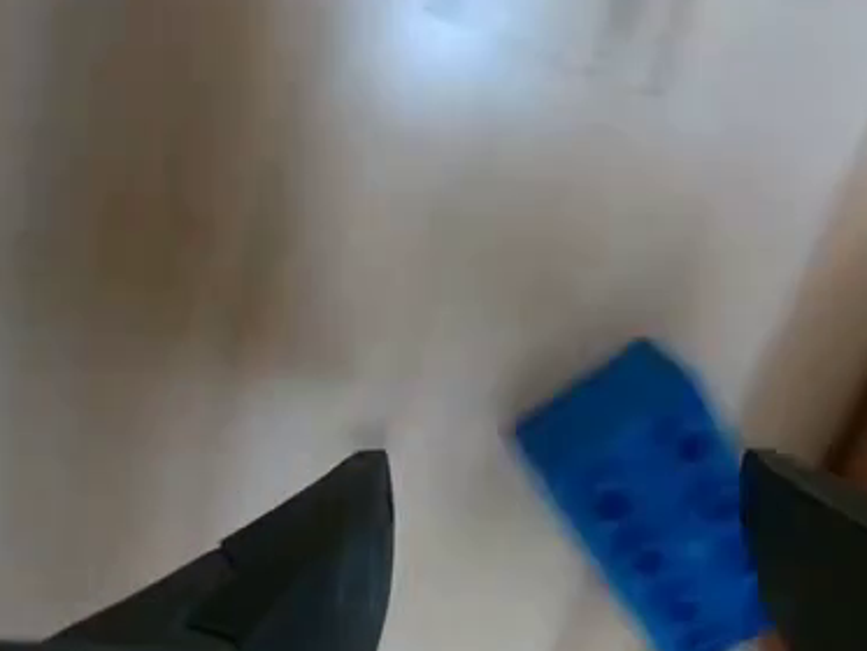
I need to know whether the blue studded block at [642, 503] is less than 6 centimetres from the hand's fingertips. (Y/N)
Y
